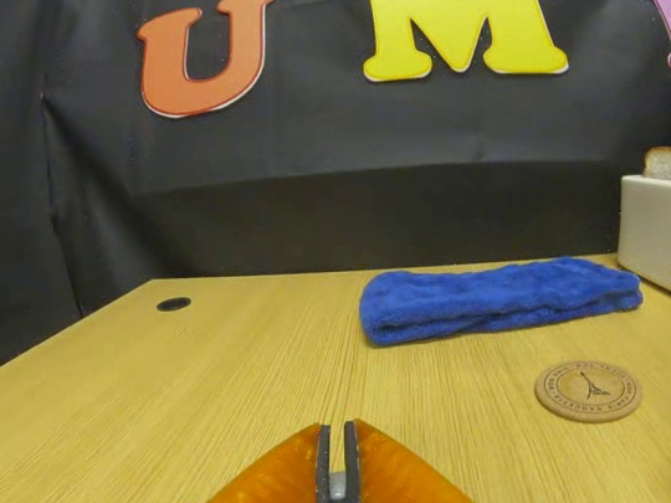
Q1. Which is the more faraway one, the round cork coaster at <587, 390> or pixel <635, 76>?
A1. pixel <635, 76>

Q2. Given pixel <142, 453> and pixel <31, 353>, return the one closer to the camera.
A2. pixel <142, 453>

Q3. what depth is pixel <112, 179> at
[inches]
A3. 27.3

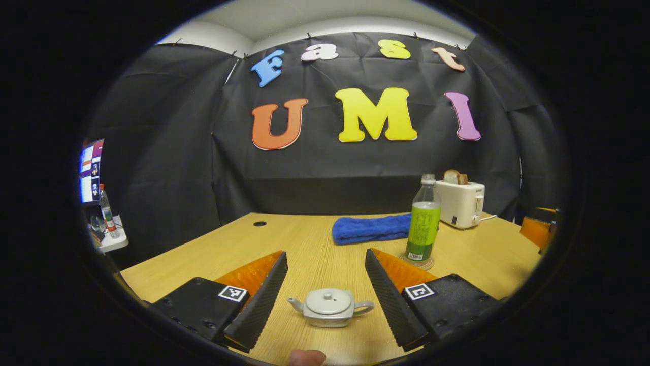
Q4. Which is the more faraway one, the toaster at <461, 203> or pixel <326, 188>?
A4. pixel <326, 188>

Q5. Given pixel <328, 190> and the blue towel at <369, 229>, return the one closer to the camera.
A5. blue towel at <369, 229>

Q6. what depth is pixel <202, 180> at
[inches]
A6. 27.2

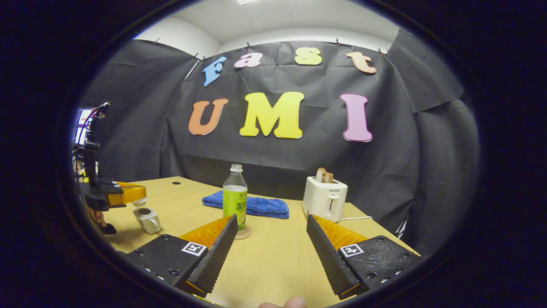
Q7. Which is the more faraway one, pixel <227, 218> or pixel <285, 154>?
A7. pixel <285, 154>

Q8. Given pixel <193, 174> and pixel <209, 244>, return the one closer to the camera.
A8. pixel <209, 244>

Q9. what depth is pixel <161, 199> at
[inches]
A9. 15.9

